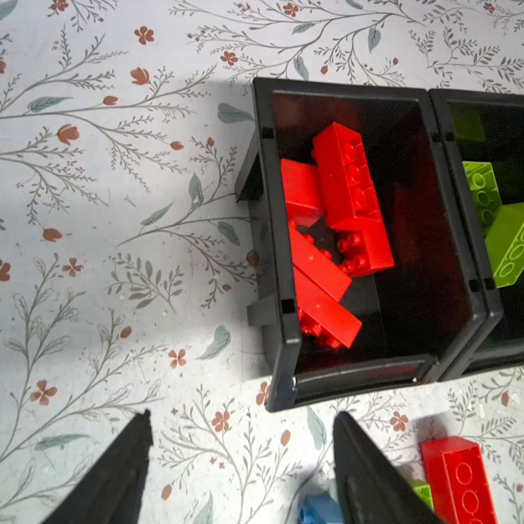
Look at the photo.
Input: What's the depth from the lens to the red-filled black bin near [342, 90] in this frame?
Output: 7.1 inches
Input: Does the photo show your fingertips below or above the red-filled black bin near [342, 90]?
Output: Below
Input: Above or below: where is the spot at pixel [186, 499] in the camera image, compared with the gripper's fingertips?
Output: Below
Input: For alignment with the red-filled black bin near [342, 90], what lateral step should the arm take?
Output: Right: 2.5 inches
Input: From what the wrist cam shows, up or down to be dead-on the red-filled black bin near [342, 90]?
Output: Up
